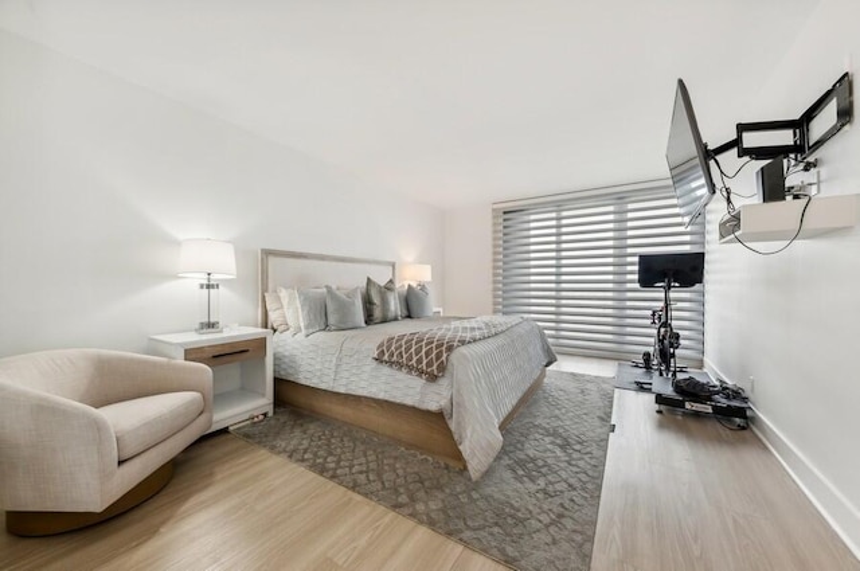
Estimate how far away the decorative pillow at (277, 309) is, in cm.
299.6
